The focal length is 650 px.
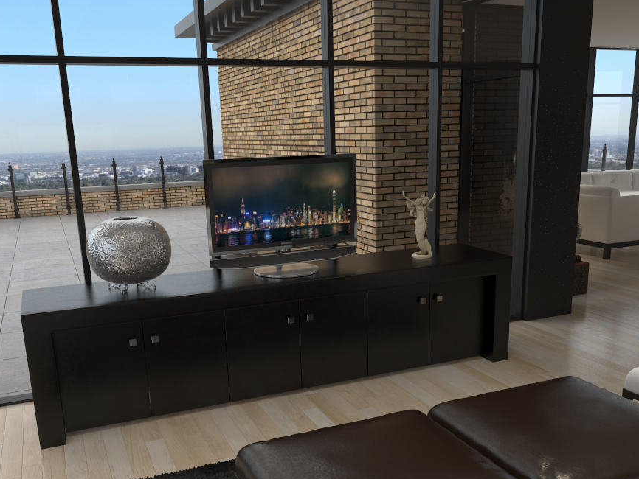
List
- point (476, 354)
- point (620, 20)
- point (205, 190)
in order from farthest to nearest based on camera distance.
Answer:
point (620, 20), point (476, 354), point (205, 190)

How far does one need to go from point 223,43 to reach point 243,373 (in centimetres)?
208

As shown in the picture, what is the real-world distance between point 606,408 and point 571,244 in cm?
315

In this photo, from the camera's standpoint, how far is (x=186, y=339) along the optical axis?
3.68 meters

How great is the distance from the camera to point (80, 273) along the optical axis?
4.08 m

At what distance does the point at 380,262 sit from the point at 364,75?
4.40ft

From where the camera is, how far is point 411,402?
3821 mm

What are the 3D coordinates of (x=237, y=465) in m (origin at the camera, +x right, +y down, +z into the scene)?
(-0.31, 0.85, 2.39)

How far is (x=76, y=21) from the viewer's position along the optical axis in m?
3.90

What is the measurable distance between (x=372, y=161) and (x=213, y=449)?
240 cm

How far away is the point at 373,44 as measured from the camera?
15.3 feet

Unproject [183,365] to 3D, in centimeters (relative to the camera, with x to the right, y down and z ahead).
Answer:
(-78, 73, 369)

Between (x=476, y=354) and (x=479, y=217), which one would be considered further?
(x=479, y=217)

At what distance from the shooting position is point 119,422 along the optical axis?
3.59 metres

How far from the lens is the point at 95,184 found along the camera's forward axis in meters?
4.05

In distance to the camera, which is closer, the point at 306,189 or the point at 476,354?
the point at 306,189

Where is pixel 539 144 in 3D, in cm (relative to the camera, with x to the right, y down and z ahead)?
(172, -74, 520)

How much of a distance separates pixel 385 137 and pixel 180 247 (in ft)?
5.47

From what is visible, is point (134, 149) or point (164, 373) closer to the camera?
point (164, 373)

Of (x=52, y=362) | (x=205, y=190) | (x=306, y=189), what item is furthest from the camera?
(x=306, y=189)

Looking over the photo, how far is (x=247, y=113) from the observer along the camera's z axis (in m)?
4.36

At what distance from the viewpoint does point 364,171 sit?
4.75 m

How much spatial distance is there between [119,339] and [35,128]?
1.36m
